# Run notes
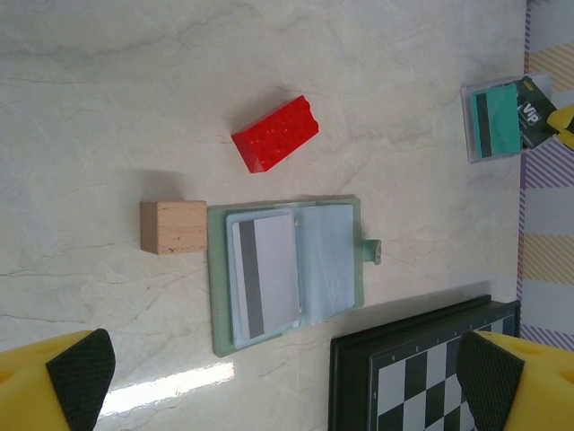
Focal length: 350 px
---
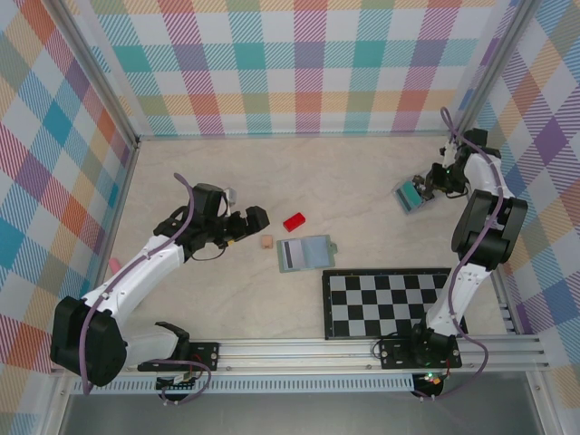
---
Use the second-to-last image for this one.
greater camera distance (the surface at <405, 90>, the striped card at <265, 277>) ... the surface at <405, 90>
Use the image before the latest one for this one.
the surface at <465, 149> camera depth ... 48 cm
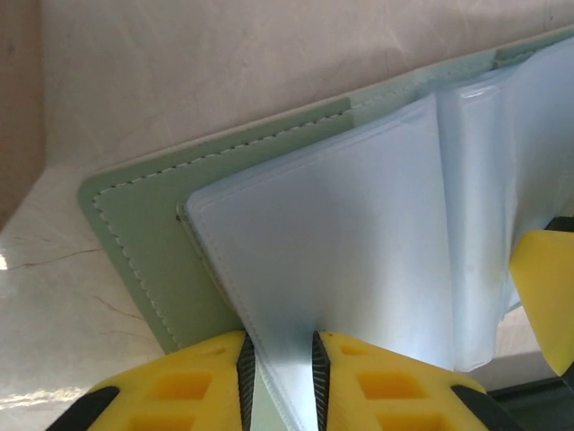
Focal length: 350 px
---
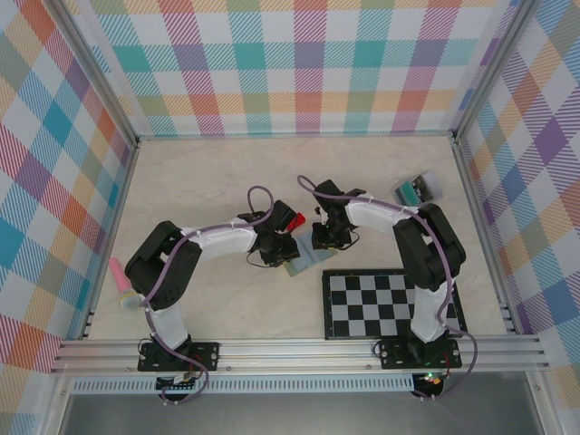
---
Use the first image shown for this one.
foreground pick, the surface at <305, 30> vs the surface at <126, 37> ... the surface at <126, 37>
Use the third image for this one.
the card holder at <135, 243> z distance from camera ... 7 cm
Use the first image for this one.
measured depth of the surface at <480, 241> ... 52 cm
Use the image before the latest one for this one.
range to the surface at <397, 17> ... 8 cm
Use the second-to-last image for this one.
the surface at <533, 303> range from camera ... 10 cm
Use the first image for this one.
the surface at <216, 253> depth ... 24 cm
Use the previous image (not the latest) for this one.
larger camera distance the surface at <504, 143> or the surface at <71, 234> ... the surface at <504, 143>
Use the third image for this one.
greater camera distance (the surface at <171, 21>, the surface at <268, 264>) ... the surface at <268, 264>
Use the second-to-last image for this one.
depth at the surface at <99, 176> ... 7 cm
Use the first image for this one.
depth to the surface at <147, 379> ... 22 cm
